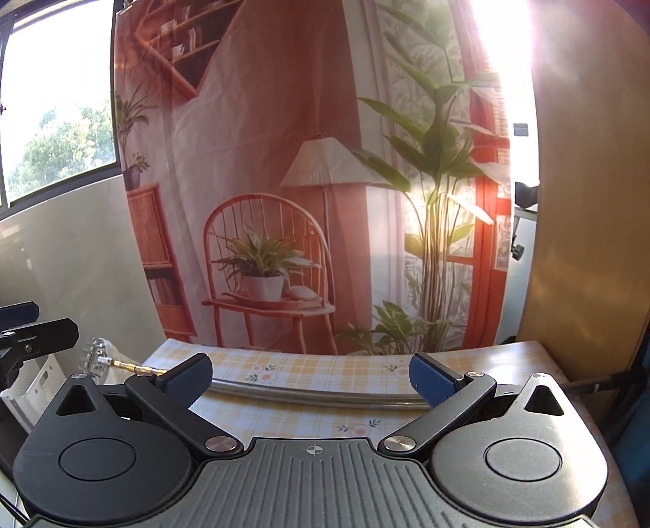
> Is point [493, 361] in front of point [61, 269], as seen from the camera?
Yes
> Give the depth of point [372, 228] relative to the camera. Give it in inches. Number only.
30.2
> Is point [243, 438] set back farther from the camera than point [399, 228]?
No
> Estimate how far from the lens point [561, 329] is. Give it in inches. Number only.
19.2
> does point [211, 90] exceed 40 inches in distance from the camera
No
